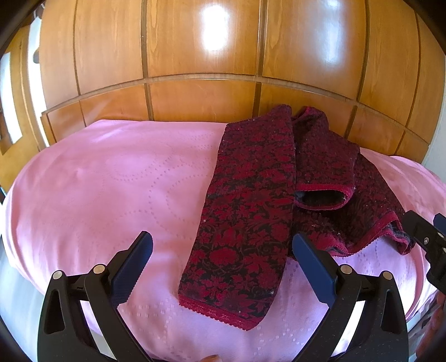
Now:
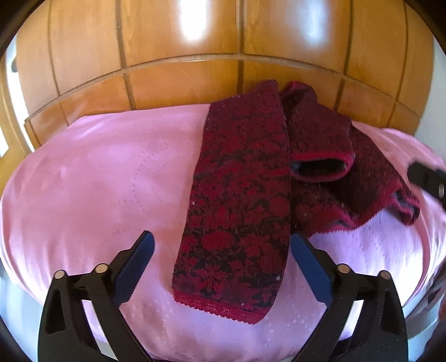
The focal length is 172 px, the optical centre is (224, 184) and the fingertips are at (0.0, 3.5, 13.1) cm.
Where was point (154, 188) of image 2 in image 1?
[169, 203]
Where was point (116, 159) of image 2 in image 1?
[133, 169]
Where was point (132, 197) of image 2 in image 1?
[147, 208]
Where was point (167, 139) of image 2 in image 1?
[184, 156]
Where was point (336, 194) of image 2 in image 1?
[334, 223]
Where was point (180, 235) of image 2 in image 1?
[190, 248]
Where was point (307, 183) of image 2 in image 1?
[308, 210]
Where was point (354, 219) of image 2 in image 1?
[348, 247]
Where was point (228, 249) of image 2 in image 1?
[232, 265]
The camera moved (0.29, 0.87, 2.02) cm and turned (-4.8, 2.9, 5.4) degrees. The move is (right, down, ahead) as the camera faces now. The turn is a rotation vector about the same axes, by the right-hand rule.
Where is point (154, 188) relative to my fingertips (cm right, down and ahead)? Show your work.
In image 1: (169, 203)
Lens distortion: small
With the camera's turn undone = (169, 203) rotated by (4.8, -2.9, -5.4) degrees = (161, 194)
Parallax in x = 161 - 154 = 7 px, too small to triangulate
Estimated depth ≈ 21.0 cm
Right of the camera ≈ -9.0 cm
Down from the camera ≈ 0.6 cm
Offset = (right, down, depth) - fingertips = (-9.0, 0.6, 21.0) - (0.0, 3.5, 13.1) = (-9.0, -2.9, 7.9) cm
Between the fingers? no
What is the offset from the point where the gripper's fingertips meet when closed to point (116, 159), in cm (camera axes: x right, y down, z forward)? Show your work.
In image 1: (133, 169)
Lens distortion: too large to triangulate
Estimated depth ≈ 25.4 cm
Right of the camera ≈ -18.6 cm
Down from the camera ≈ -4.3 cm
Offset = (right, down, depth) - fingertips = (-18.6, -4.3, 25.4) - (0.0, 3.5, 13.1) = (-18.6, -7.8, 12.3) cm
Between the fingers? no
